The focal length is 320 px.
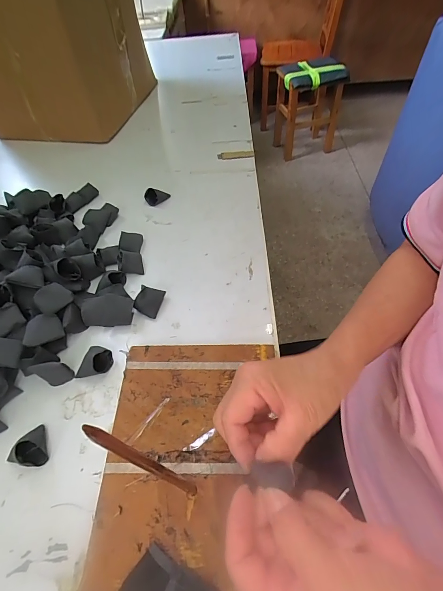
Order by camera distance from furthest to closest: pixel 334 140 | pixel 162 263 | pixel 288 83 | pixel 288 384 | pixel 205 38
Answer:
1. pixel 334 140
2. pixel 288 83
3. pixel 205 38
4. pixel 162 263
5. pixel 288 384

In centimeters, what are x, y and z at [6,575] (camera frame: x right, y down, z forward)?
(-18.8, 24.5, 27.6)

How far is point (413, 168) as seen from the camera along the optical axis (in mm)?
1123

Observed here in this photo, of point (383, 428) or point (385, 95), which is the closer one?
point (383, 428)

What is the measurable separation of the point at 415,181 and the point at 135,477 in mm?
1287

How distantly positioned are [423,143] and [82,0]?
1079 mm

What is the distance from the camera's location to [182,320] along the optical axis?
427mm

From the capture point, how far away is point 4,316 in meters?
0.383

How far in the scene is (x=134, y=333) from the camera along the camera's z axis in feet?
1.373

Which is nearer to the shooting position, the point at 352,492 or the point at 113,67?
the point at 352,492

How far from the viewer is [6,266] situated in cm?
45.1

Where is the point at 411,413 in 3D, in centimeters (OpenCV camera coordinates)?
(16.2, 10.1, 27.1)

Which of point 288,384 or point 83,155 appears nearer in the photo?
point 288,384

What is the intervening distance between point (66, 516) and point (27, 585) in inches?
2.05

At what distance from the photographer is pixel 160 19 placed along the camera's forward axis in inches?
43.88

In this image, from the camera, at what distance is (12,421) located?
35.6 cm

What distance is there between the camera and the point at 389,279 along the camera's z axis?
12.36 inches

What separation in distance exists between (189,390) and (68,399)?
144 millimetres

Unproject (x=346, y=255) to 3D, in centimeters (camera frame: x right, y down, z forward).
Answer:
(59.7, -19.3, 151.0)

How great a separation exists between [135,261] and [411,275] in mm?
360

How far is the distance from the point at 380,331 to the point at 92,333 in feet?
1.124

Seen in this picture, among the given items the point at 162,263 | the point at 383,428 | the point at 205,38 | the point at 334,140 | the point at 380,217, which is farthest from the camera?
the point at 334,140

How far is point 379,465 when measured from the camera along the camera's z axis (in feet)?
0.989
